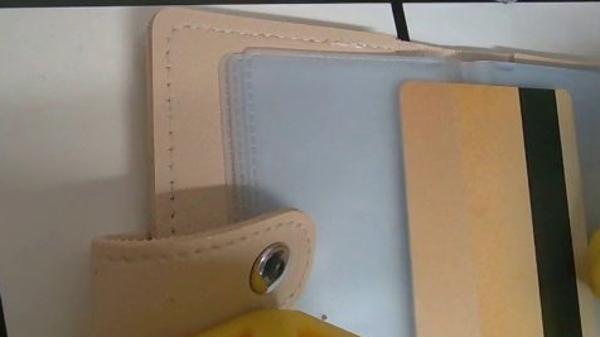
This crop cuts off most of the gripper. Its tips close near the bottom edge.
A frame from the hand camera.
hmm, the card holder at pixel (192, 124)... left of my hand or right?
Left.

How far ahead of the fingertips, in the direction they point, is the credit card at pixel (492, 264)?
Approximately 24mm.

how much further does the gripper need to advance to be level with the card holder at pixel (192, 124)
Approximately 17mm.

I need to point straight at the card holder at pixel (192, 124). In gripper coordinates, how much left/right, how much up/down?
Left 16mm and up 36mm.

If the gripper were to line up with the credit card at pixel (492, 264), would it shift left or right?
Right.

